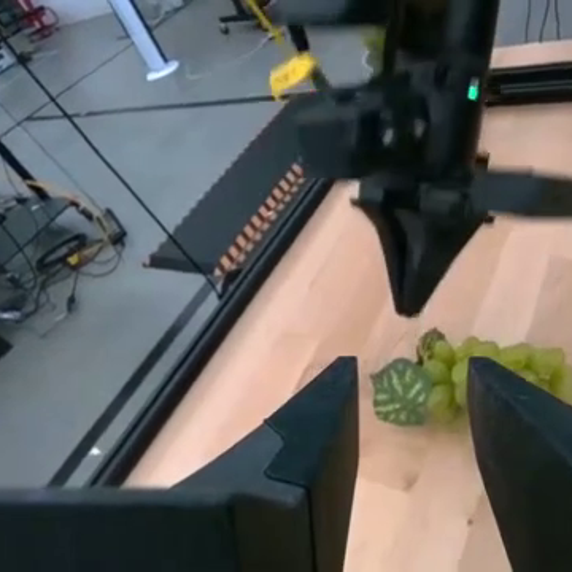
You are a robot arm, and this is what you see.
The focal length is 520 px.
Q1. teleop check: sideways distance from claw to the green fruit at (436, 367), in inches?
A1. right: 1.7 inches

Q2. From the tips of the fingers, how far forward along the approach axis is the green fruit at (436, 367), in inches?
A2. around 9.6 inches

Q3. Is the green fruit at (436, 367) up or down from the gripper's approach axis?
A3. down

